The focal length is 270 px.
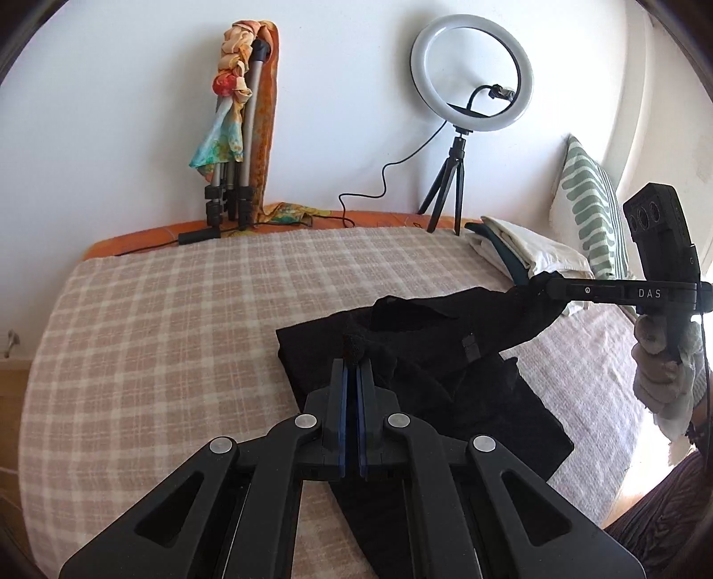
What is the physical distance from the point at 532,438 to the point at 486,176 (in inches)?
24.66

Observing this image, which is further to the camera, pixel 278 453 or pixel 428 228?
pixel 428 228

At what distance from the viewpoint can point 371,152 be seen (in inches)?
18.07

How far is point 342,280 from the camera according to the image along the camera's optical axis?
1.116 ft

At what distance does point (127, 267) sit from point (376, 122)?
1.542 feet

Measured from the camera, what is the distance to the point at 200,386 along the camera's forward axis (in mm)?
195

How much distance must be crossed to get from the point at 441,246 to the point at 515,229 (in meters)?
0.163

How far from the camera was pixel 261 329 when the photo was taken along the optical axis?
0.842ft

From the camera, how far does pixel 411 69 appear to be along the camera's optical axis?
35.3 cm

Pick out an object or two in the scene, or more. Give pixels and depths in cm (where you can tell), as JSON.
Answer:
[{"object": "black garment", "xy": [446, 370]}, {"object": "tripod", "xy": [470, 71]}, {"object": "striped pillow", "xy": [588, 201]}, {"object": "checked bed cover", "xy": [178, 312], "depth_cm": 25.1}]

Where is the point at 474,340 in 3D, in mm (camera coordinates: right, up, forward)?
(90, -34, 183)

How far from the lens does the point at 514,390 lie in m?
0.229

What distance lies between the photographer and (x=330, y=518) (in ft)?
0.447

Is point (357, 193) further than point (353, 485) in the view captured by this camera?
Yes

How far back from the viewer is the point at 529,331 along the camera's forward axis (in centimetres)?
19.0

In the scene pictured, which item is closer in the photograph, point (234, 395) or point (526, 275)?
point (234, 395)

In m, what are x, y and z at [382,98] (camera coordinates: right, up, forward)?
(0.055, 0.344, 0.389)

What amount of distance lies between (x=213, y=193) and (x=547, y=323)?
437mm
